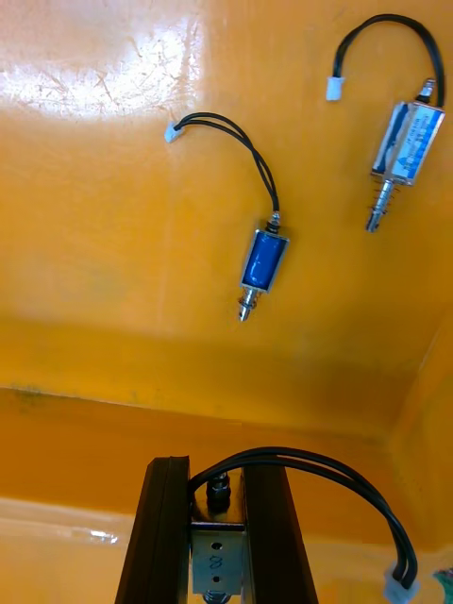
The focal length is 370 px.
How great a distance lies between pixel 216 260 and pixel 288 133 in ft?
0.22

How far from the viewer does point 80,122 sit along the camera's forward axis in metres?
0.16

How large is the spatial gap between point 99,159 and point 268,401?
162 mm

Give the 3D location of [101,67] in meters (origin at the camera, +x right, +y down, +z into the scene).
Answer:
(-0.048, -0.094, 0.152)

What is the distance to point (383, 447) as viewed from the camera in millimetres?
230

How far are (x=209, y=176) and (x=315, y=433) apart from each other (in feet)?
0.55

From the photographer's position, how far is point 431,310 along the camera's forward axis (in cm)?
19.5

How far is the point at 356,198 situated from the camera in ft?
0.56

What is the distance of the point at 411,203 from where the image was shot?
6.73 inches

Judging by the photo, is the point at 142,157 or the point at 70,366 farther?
the point at 70,366

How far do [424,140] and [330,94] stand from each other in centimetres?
4.1

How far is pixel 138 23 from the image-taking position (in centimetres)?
14.5

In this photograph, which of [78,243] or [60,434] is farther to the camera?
[60,434]

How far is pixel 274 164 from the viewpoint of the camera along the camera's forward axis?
0.17m

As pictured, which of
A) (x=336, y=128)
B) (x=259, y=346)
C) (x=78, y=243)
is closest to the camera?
(x=336, y=128)

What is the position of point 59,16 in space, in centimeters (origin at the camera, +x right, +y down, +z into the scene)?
(-6.3, -11.0, 14.5)

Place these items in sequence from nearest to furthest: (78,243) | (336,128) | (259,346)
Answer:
1. (336,128)
2. (78,243)
3. (259,346)

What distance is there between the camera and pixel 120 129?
6.39 inches

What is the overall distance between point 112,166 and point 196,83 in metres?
0.05

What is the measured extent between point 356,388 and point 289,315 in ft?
0.21

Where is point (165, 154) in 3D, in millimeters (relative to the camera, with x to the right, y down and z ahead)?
(-23, -62, 166)

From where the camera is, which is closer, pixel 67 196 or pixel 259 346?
pixel 67 196

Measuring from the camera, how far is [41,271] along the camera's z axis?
19.2 cm
